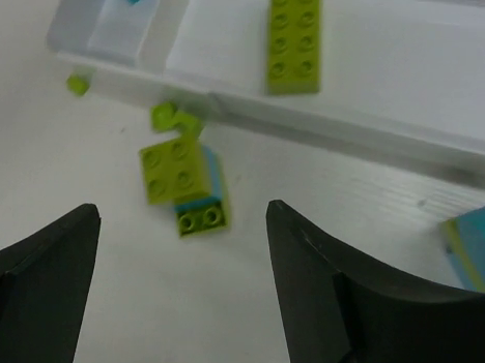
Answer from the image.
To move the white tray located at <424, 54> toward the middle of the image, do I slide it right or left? left
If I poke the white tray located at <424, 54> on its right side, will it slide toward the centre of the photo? yes
